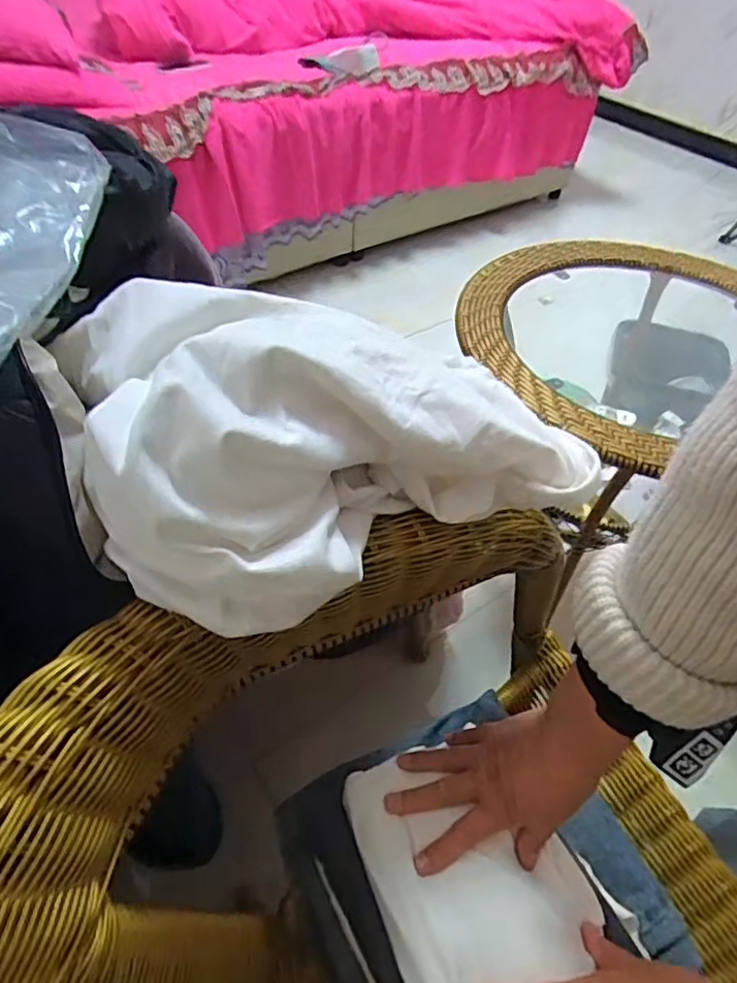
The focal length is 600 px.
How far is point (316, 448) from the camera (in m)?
0.343
